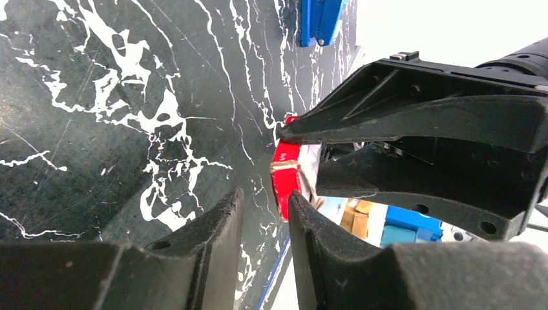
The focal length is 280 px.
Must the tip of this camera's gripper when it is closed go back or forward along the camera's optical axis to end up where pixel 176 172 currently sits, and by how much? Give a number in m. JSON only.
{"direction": "forward", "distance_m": 0.024}

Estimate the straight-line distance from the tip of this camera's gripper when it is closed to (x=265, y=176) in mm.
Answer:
152

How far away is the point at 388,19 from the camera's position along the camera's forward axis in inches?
23.34

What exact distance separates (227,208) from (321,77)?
34.9 centimetres

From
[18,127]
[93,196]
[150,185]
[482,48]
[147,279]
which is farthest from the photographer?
[482,48]

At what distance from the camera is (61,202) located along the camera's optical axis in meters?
0.11

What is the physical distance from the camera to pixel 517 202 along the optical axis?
0.454ft

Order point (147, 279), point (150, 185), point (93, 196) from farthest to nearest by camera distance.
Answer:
point (150, 185) > point (93, 196) > point (147, 279)

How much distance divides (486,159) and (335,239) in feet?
0.39

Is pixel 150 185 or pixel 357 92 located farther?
pixel 357 92

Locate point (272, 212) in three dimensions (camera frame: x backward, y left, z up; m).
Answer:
(-0.340, -0.004, -0.066)

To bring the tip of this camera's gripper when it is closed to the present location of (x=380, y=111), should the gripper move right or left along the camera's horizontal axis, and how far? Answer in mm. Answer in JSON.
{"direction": "right", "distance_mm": 65}

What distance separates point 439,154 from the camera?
168 mm

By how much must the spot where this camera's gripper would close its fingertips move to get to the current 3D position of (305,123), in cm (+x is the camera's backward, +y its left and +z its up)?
(-1.6, -2.4, 3.8)

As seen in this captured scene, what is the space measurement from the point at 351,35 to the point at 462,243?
57.5cm

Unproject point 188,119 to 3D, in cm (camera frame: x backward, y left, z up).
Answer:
(-17.3, 5.0, 2.4)

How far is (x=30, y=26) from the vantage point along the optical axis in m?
0.09

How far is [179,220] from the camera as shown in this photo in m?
0.18

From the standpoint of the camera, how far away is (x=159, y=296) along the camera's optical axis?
4.6 centimetres

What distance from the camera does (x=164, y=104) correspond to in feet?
0.50

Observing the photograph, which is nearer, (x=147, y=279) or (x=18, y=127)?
(x=147, y=279)

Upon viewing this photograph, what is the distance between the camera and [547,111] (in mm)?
105

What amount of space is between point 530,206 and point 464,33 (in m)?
0.57

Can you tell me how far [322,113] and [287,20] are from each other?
0.15 m

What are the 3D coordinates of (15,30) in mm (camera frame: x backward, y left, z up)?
(-90, 83, 41)

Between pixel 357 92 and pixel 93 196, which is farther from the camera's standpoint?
pixel 357 92

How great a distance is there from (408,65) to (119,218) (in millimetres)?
179
